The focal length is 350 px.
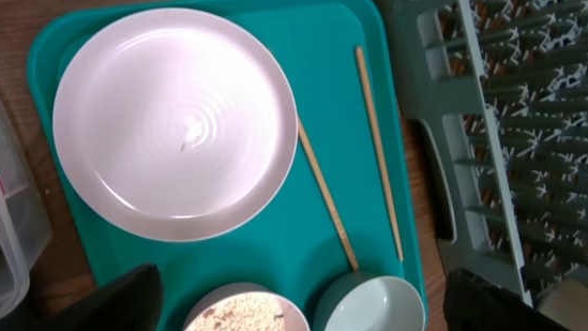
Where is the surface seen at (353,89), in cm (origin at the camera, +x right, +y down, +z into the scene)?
(6.1, -7.7, 35.2)

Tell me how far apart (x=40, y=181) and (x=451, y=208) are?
382 mm

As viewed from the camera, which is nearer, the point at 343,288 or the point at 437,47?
the point at 437,47

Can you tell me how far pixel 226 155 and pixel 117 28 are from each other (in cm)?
13.0

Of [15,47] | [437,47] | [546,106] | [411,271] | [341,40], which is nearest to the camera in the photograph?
[15,47]

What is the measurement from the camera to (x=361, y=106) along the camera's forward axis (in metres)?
0.357

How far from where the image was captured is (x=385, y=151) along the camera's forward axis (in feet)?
1.216

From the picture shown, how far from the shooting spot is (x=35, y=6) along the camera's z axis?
0.849 feet

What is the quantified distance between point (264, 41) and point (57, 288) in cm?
26.9

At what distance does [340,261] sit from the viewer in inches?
14.51

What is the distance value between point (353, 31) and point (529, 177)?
0.987ft

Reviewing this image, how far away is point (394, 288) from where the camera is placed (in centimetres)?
36.4

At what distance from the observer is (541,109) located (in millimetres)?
427

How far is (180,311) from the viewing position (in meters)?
0.317

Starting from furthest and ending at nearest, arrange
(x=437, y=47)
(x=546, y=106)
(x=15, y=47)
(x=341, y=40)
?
(x=546, y=106) > (x=341, y=40) > (x=437, y=47) > (x=15, y=47)

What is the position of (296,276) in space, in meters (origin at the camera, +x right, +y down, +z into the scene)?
(0.002, 0.112, 0.353)

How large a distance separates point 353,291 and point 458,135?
7.16 inches

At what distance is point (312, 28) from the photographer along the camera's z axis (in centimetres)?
32.9

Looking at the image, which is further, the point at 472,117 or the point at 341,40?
the point at 341,40

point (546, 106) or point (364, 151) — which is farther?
point (546, 106)

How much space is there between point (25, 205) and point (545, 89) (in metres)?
0.542

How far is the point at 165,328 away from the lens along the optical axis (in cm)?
31.5

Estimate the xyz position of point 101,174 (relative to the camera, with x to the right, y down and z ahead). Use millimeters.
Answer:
(-149, 7, 273)
